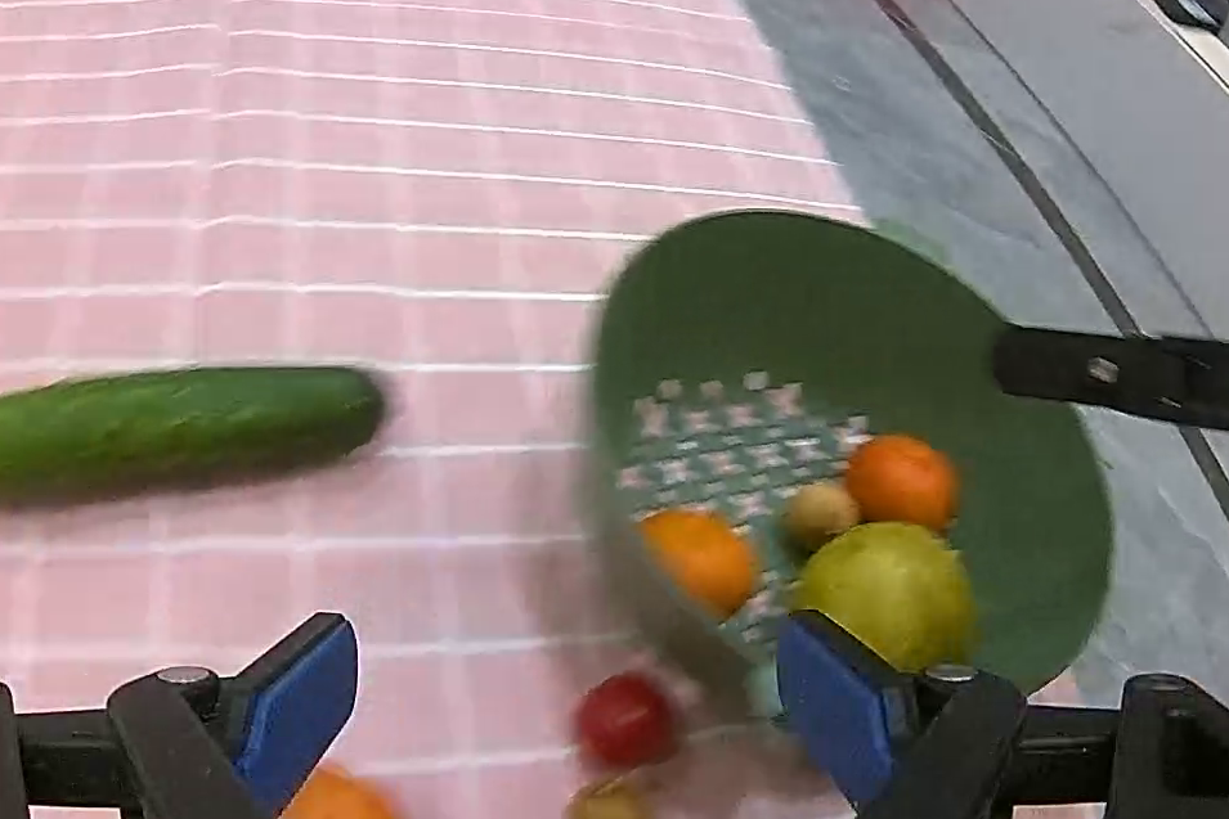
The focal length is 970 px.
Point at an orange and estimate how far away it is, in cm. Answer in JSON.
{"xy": [700, 550], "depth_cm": 30.2}
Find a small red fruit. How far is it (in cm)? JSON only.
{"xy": [622, 719], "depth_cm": 27.8}
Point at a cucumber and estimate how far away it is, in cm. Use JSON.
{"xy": [113, 433], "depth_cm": 28.2}
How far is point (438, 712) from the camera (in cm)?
28.7
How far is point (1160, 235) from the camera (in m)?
1.41
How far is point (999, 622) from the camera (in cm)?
31.5
